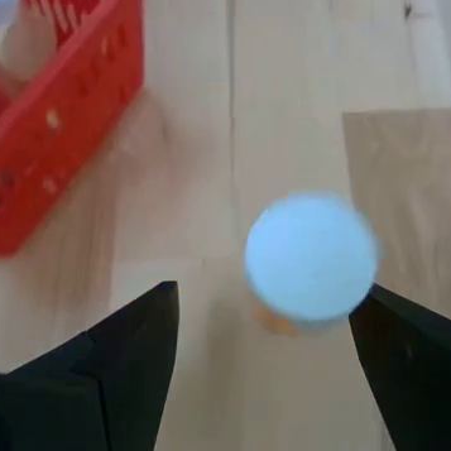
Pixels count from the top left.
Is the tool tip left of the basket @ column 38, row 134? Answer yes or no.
No.
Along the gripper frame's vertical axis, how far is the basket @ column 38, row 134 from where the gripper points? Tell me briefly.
It's 1.6 in up.
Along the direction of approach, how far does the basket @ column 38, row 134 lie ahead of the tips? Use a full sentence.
The forward offset of the basket @ column 38, row 134 from the gripper's fingertips along the gripper's axis is 0.6 in.
